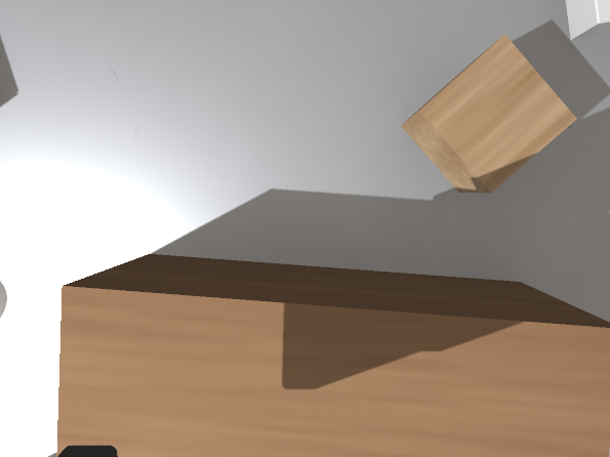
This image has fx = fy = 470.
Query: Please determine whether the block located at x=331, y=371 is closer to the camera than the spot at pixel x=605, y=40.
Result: yes
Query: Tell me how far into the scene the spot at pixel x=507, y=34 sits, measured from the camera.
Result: Maybe 19.3 cm.
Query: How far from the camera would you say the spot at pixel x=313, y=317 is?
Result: Its depth is about 13.4 cm.
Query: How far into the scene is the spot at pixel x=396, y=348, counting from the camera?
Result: Approximately 13.4 cm.
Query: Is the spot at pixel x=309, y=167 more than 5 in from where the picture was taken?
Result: yes
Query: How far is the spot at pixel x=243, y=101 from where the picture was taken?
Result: Its depth is about 19.8 cm.
